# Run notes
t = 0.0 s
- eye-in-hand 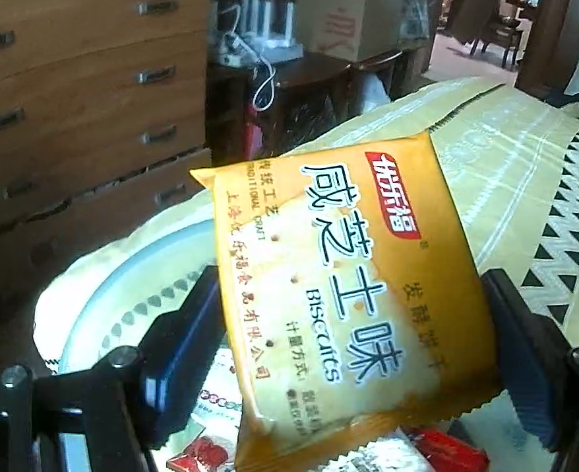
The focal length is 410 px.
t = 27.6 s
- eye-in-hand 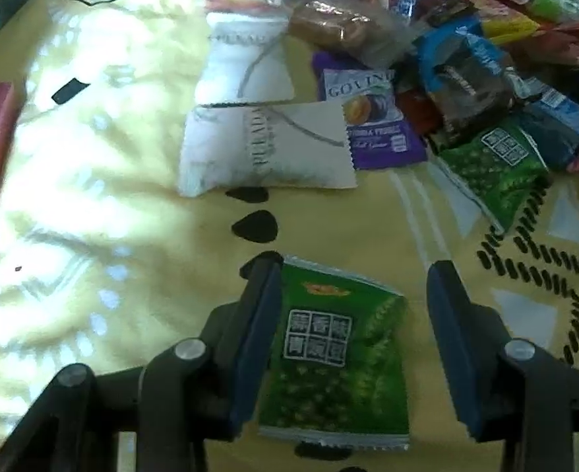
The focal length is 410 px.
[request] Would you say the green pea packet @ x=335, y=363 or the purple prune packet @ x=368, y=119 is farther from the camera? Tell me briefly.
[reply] The more distant is the purple prune packet.
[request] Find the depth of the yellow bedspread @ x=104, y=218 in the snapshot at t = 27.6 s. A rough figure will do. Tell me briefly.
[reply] The depth is 161 millimeters.
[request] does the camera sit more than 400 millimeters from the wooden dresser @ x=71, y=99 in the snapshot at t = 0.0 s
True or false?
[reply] True.
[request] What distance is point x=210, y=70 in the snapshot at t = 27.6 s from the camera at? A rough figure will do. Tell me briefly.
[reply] 195 millimeters or so.
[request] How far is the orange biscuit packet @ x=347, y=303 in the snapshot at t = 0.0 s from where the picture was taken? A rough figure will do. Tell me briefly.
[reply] Looks like 95 millimeters.
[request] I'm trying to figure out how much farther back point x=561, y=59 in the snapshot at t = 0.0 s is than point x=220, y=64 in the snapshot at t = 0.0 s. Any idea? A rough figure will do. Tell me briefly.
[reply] by 384 millimeters
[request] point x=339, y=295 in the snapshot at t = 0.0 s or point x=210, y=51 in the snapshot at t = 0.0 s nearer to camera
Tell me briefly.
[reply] Looks like point x=339, y=295 in the snapshot at t = 0.0 s.
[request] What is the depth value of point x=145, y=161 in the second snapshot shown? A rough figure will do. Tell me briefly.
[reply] 175 millimeters from the camera.
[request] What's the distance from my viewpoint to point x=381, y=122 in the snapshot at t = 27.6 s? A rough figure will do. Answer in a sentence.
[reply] The camera is 193 millimeters from point x=381, y=122 in the snapshot at t = 27.6 s.
